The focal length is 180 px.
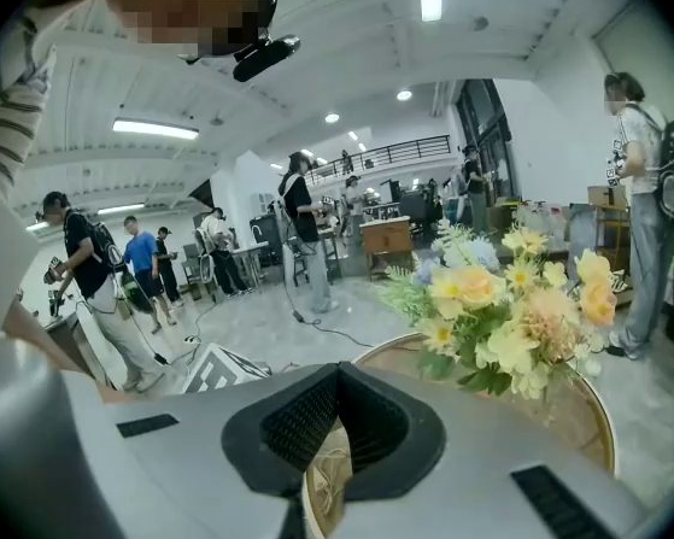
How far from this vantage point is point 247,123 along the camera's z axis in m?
2.35

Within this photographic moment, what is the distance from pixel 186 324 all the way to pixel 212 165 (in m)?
3.13

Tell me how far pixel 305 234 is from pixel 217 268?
2168mm

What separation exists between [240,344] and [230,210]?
9.379ft

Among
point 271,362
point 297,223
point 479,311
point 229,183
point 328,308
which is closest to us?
point 479,311

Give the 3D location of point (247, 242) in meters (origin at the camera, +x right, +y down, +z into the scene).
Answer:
(-1.807, -0.544, 3.475)

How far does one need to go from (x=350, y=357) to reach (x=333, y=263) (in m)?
1.81

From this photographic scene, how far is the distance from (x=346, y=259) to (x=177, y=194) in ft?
15.53

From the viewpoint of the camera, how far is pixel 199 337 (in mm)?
1676

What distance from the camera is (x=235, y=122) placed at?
222.8 centimetres

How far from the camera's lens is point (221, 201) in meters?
3.46

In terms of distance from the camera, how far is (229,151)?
9.544 feet

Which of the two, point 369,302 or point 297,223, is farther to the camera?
point 369,302

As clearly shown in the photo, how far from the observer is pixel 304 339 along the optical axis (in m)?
1.38

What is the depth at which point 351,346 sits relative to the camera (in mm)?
1188

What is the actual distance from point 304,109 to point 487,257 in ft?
10.69

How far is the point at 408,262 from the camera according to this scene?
7.862 feet

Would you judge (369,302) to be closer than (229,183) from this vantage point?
Yes

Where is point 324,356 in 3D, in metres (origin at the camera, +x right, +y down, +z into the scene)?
(-0.080, 0.577, 1.140)

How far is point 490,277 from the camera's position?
4.77 inches

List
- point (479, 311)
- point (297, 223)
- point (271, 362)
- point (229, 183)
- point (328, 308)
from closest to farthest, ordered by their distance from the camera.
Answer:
point (479, 311) < point (271, 362) < point (297, 223) < point (328, 308) < point (229, 183)

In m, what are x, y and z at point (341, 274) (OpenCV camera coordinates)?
(0.076, 0.076, 2.872)
